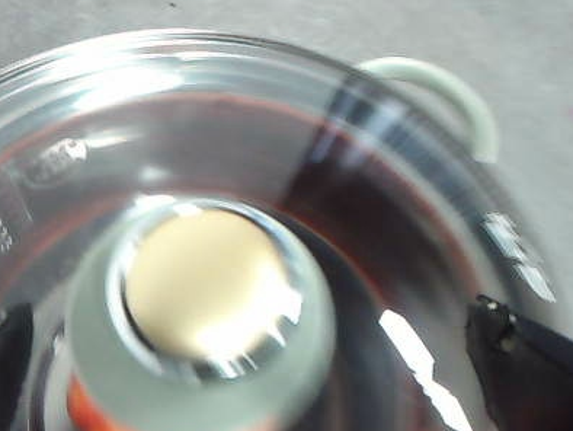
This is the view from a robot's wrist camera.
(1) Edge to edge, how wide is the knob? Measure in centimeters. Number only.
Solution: 3.9
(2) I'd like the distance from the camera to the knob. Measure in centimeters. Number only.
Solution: 16.0
